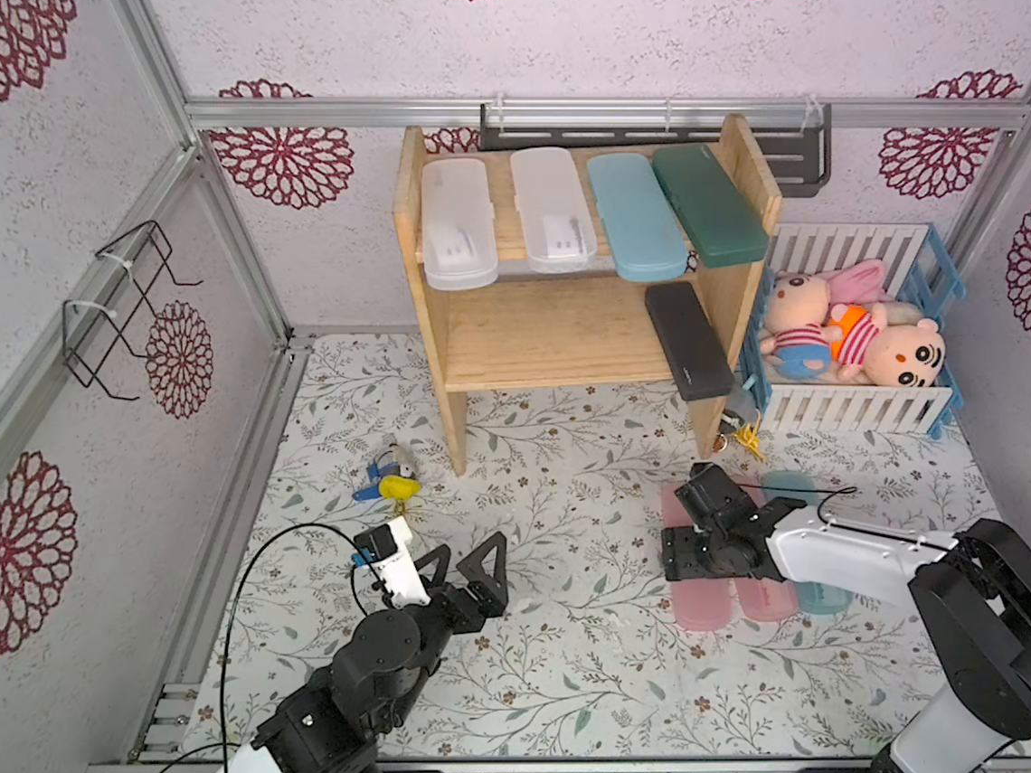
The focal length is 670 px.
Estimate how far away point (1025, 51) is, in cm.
91.5
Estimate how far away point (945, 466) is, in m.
1.059
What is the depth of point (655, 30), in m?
0.886
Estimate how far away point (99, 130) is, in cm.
79.9
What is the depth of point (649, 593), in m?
0.920
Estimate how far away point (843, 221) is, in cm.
112.6
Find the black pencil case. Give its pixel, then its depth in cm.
(695, 357), 89.0 cm
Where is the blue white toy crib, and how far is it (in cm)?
(922, 275), 117.8 cm
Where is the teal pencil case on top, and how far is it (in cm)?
(646, 237), 70.8 cm
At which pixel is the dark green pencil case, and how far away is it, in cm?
(723, 230), 72.0 cm
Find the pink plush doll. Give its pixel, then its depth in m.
(802, 333), 1.060 m
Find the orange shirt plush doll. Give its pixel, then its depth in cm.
(865, 346), 105.2 cm
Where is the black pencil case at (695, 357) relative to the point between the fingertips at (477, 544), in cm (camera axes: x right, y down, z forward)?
27.2, -22.0, 12.0
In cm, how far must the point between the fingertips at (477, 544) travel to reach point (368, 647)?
21.6
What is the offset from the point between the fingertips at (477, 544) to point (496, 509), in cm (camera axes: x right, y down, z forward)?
-0.3, 0.1, 23.7
